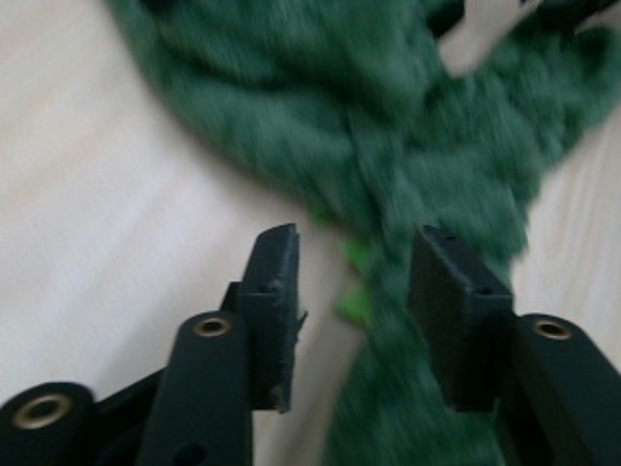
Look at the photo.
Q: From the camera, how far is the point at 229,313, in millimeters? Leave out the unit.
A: 74
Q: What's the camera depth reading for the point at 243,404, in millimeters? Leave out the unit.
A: 55
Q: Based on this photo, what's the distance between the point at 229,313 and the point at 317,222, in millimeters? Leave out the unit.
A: 97
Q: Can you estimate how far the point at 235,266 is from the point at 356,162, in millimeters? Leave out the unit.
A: 61
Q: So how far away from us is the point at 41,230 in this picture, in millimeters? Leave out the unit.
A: 146
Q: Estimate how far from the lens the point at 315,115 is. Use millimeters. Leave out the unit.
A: 169
